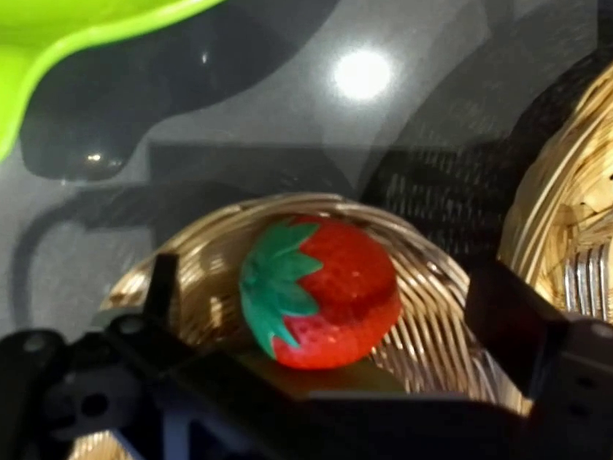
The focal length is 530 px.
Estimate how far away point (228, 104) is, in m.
0.202
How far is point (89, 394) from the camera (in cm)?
11.1
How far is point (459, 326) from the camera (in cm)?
18.4
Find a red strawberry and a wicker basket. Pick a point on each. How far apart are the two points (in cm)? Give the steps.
Red strawberry: at (345, 291), depth ~ 14.2 cm
Wicker basket: at (436, 305), depth ~ 18.2 cm
Offset in the image plane ~ 4.1 cm
Depth offset = 18.2 - 14.2 = 4.0 cm
Straight-line distance = sqrt(offset in the image plane**2 + depth offset**2) = sqrt(4.1**2 + 4.0**2) = 5.7 cm
